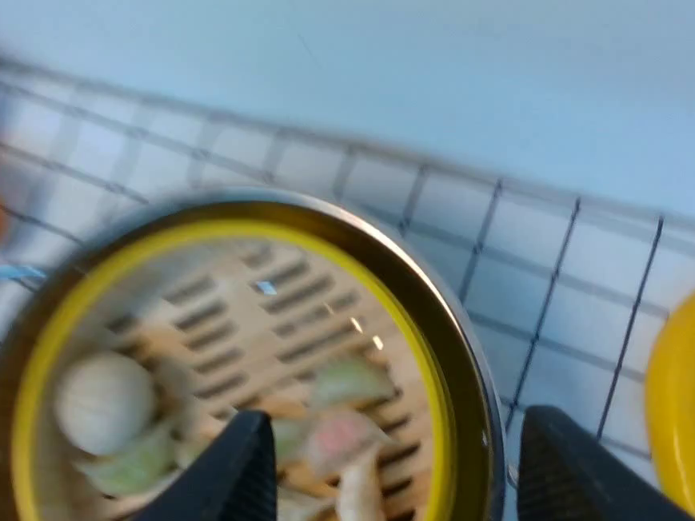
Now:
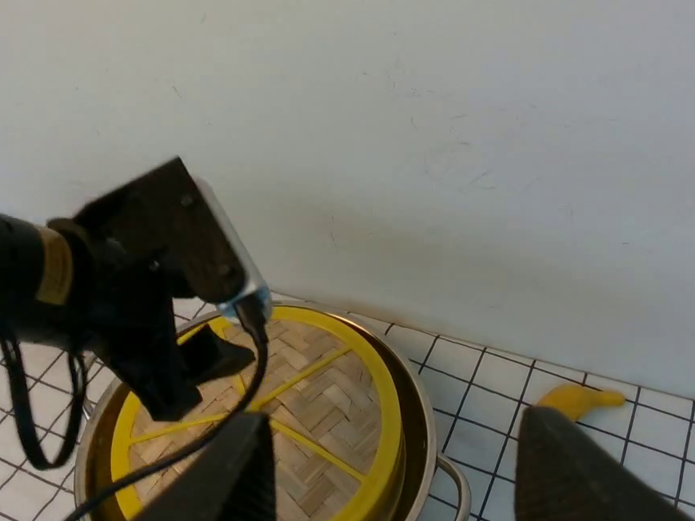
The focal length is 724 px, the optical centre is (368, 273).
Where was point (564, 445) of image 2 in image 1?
on the gripper
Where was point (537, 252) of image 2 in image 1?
out of view
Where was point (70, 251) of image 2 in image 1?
moved
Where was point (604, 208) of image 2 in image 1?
out of view
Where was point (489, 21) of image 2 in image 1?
out of view
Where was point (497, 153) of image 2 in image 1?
out of view
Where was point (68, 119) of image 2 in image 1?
out of view
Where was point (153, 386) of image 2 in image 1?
moved
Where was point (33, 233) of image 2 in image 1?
moved
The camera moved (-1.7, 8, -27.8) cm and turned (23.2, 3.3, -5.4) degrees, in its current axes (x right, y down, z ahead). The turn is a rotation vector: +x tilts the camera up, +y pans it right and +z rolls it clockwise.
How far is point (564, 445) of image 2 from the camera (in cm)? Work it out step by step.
Match in image 1: it moves with the camera, so can't triangulate
Depth ≈ 10.0 cm
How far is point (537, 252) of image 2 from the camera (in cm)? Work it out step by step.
Match in image 1: out of view, so can't triangulate
Depth ≈ 60.4 cm
